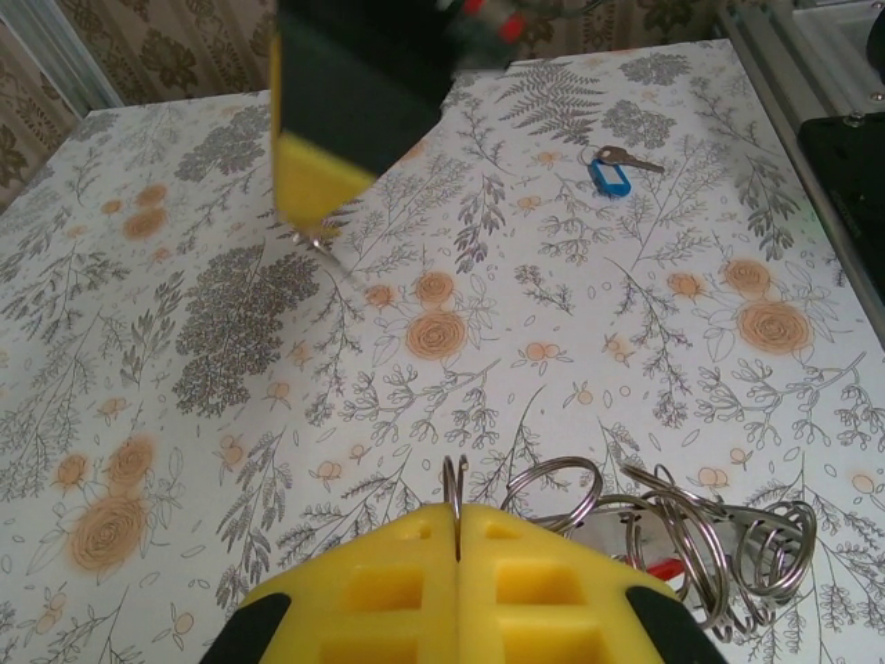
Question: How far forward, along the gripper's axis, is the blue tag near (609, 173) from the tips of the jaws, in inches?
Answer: 14.2

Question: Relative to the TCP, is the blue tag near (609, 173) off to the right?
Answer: yes

